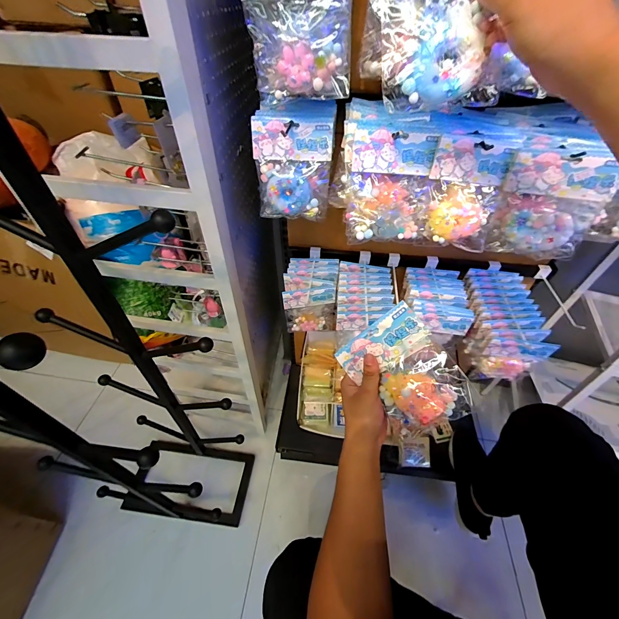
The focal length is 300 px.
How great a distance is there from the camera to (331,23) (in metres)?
0.36

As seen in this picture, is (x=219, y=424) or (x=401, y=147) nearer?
(x=401, y=147)

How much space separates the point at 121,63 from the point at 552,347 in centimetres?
83.5

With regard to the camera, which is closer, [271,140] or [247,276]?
[271,140]

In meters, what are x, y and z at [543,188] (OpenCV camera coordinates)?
(0.340, -0.176, 0.432)

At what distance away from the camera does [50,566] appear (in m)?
0.74

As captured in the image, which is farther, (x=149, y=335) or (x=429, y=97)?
(x=149, y=335)

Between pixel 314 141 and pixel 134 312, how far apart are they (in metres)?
0.86

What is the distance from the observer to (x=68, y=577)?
0.75 metres

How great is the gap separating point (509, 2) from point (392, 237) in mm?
276

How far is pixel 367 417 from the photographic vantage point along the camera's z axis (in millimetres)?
419

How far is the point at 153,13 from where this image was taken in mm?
302

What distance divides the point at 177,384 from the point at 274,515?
0.55 metres

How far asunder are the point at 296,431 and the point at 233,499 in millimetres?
281

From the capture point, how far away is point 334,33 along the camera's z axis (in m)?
0.36

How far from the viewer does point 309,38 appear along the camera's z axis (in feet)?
1.20

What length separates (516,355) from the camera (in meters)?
0.63

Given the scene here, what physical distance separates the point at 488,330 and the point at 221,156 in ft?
2.12

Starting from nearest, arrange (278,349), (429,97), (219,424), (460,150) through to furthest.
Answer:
(429,97) < (460,150) < (219,424) < (278,349)

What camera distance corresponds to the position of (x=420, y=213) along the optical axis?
470 millimetres

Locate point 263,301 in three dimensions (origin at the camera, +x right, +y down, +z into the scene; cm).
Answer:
(-15.6, -2.6, 100.9)

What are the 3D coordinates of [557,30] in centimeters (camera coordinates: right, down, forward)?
(20.2, -22.8, 24.3)

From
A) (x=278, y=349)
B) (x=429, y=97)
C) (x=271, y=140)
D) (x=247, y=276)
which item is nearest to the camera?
(x=429, y=97)
